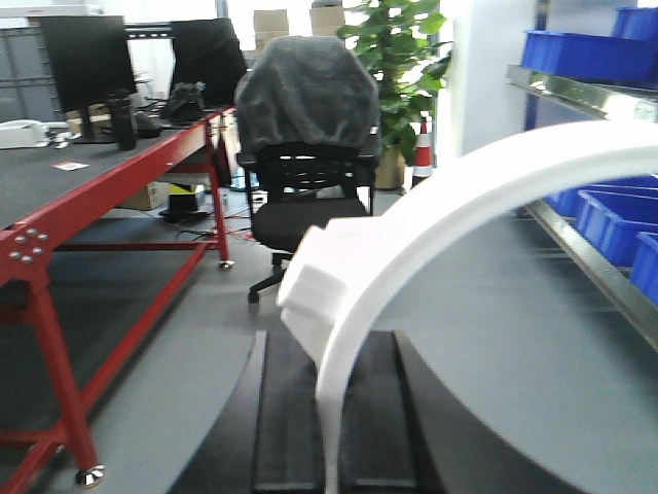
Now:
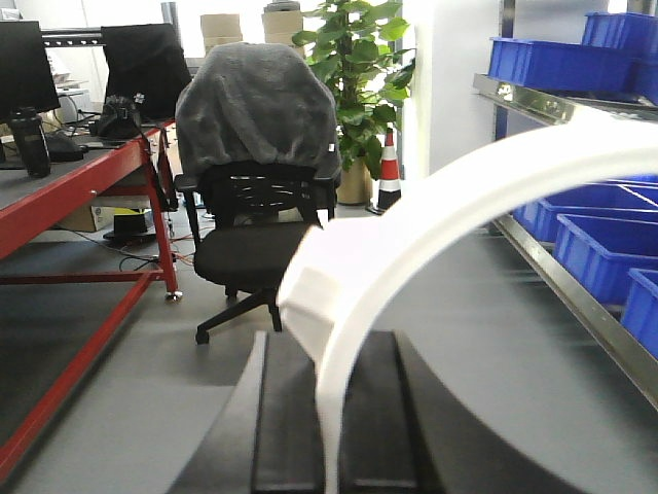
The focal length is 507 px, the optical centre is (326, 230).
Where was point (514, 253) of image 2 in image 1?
[541, 233]
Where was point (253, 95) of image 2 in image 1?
[304, 82]
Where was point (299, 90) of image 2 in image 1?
[346, 77]
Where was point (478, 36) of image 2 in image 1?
[513, 29]
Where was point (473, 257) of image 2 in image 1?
[501, 236]
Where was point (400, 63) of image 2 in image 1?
[437, 55]
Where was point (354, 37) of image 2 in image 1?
[394, 31]
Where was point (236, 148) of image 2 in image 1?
[288, 130]
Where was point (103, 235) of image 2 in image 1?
[158, 212]
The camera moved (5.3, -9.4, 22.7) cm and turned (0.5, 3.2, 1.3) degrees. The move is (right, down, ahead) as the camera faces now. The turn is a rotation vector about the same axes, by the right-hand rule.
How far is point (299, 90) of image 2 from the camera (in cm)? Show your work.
In image 1: (346, 77)
Lens distortion: small
With the camera's turn undone = (346, 77) rotated by (-0.5, -3.2, -1.3) degrees = (314, 82)
Parallax in x = 314 − 299 = 15 px
Pixels from centre = 314 − 326 = -12 px
Depth = (focal length × move right − pixels from centre × move ahead) / parallax = (507 × 5.3 − (-12) × 22.7) / 15 = (2687.1 − (-272.4)) / 15 = 2959.5 / 15 = 197.3 cm
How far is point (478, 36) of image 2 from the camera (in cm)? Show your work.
In image 1: (513, 29)
Lens distortion: small
With the camera's turn undone = (513, 29) rotated by (-0.5, -3.2, -1.3) degrees = (476, 34)
Parallax in x = 476 − 478 = -2 px, too small to triangulate
Estimated depth ≈ 241.9 cm
